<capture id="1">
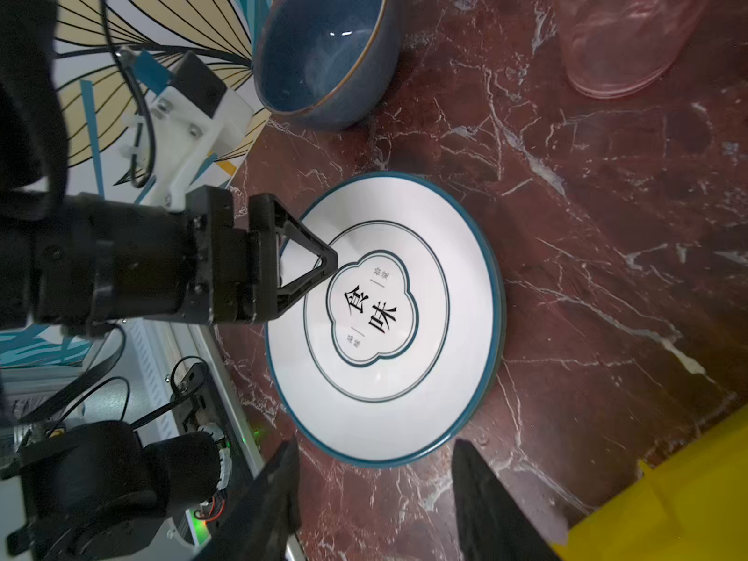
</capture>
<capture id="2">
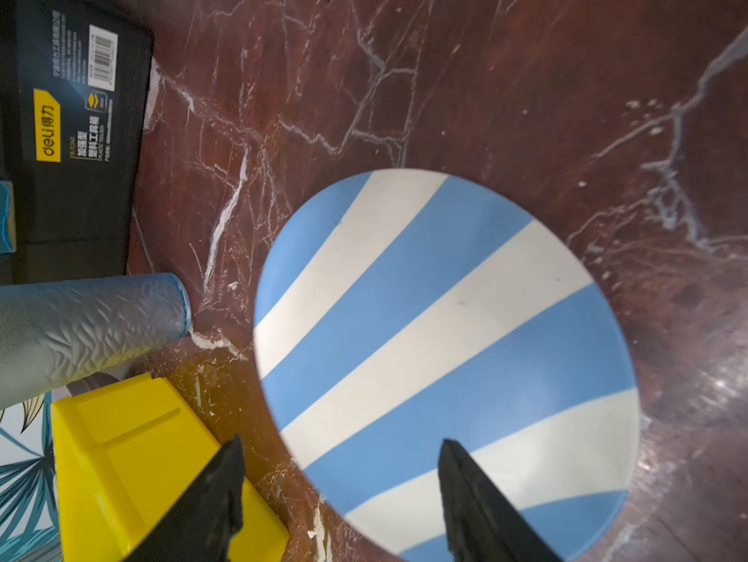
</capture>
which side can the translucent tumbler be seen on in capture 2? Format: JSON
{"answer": "left"}
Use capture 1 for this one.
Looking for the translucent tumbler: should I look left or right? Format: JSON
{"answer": "right"}
